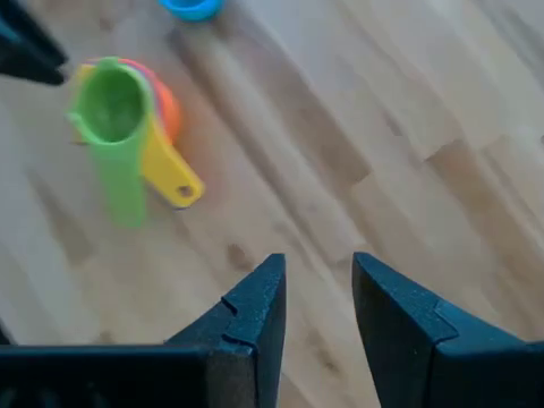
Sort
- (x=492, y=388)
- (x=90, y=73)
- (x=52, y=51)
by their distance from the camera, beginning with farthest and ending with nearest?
(x=90, y=73) → (x=52, y=51) → (x=492, y=388)

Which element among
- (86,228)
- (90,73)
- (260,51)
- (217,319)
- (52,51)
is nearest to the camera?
(217,319)

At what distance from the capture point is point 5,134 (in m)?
0.395

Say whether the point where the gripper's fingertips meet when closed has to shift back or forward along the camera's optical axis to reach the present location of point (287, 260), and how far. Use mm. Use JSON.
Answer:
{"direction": "forward", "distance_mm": 243}

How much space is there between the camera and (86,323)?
0.383 metres

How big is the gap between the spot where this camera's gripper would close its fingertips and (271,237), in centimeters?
24.6

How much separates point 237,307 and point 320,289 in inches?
11.37

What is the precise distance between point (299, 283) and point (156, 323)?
0.150m

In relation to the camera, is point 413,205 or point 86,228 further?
point 86,228

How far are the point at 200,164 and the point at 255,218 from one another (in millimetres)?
76

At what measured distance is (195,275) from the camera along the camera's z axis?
366 mm

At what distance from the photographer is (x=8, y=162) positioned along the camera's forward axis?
1.295 feet

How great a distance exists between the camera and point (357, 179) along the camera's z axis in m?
0.341

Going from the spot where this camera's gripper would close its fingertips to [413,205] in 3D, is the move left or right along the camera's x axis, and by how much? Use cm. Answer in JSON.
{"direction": "right", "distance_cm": 11.5}

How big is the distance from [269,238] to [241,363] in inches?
12.04

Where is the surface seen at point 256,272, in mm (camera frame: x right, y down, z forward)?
(-4, 17, 90)

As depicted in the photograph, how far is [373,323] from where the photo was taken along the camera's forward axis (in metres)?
0.086

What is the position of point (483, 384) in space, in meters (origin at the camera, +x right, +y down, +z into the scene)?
(0.027, 0.023, 0.046)

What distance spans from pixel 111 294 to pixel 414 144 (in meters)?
0.332

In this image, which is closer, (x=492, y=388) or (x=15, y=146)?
(x=492, y=388)

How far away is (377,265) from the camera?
94 millimetres

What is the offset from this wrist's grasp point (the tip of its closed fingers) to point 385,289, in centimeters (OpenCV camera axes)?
(0.9, 0.0, -3.0)

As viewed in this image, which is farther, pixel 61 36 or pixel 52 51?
pixel 61 36

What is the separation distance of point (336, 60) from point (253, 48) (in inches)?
3.17

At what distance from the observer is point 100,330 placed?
1.250ft

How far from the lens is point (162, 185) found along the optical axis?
12.23 inches

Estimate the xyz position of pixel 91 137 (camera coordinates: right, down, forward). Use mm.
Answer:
(-150, -55, 311)
